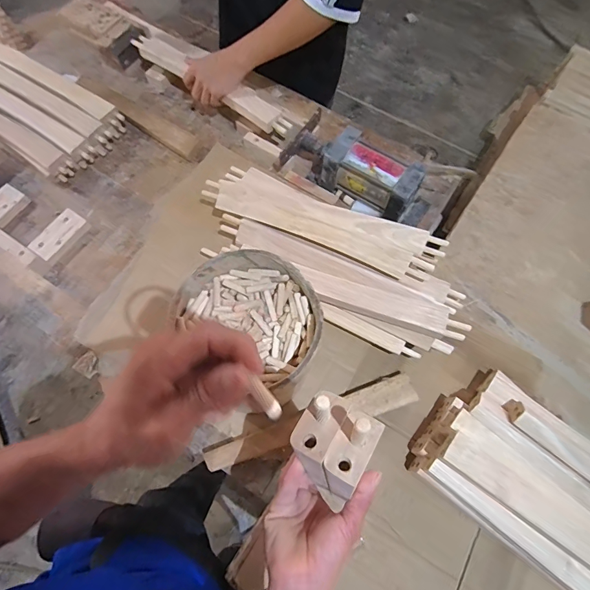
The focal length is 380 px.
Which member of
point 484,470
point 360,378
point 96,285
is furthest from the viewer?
point 96,285

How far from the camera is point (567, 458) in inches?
21.67

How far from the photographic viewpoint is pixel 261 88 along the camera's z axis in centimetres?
92.9

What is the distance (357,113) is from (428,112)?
1.091ft

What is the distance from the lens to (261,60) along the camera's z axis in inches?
30.55

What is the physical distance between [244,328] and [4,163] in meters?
0.696

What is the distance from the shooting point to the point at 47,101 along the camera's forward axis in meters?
0.894

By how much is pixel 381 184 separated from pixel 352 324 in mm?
289

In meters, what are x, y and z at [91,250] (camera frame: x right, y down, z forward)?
(-0.411, -0.090, 0.769)

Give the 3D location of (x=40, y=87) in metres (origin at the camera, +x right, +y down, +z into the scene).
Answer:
(-0.585, -0.476, 0.890)

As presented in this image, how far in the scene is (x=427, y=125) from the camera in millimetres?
1846

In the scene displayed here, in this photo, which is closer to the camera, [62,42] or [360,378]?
[360,378]

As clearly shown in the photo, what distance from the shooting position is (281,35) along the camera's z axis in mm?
743

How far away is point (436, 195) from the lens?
0.822 m

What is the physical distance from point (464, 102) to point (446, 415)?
1.753 meters

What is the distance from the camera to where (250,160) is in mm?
863

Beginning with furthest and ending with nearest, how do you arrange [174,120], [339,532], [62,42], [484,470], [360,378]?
[62,42], [174,120], [360,378], [484,470], [339,532]

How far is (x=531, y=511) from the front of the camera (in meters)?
0.535

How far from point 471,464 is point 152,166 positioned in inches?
32.53

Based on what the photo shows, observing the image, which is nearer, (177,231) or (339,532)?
(339,532)

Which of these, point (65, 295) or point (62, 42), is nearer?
point (65, 295)

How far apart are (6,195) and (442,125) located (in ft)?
5.773

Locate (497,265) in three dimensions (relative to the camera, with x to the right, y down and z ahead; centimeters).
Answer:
(40.5, -5.8, 77.8)
